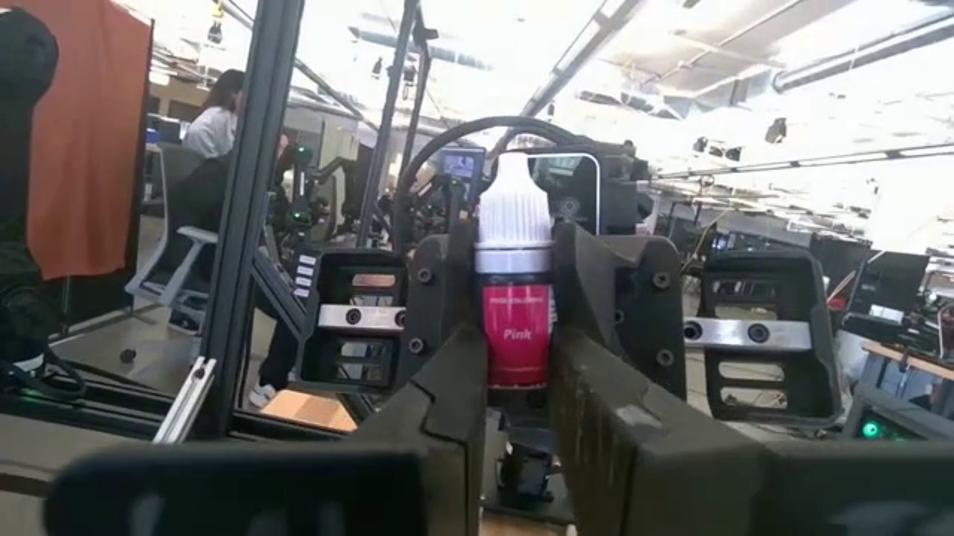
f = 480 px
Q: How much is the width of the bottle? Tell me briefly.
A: The bottle is approximately 1.5 cm in width.
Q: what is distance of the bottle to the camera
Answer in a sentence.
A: The picture puts the bottle at a depth of 9.9 cm.
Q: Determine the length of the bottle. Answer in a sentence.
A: The actual length of the bottle is close to 4.9 cm.
